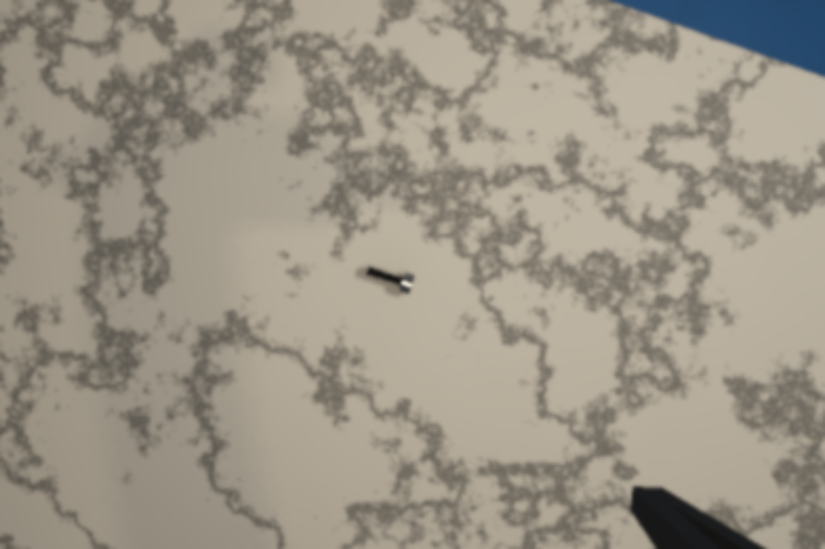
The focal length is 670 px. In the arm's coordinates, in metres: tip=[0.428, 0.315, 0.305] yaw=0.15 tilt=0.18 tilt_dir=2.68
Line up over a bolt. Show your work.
Bolt: pixel (390, 278)
Going straight down, the gripper lands at: (399, 289)
Error right in the picture ≈ -0.005 m
Error up in the picture ≈ 0.007 m
Picture right, in the arm's axes = (cos(yaw), sin(yaw)) = (cos(0.15), sin(0.15)) = (0.989, 0.149)
Picture up, in the arm's axes = (-sin(yaw), cos(yaw)) = (-0.149, 0.989)
Move = error right × picture right + error up × picture up = -0.005 × (0.989, 0.149) + 0.007 × (-0.149, 0.989) = (-0.006, 0.006) m
New position = tip + move = (0.428, 0.315) + (-0.006, 0.006) = (0.422, 0.321) m
Length of the move = √((-0.006)² + 0.006²) = 0.008 m
Lined up to begin with (within 0.02 m)? 0.008 < 0.02, so yes
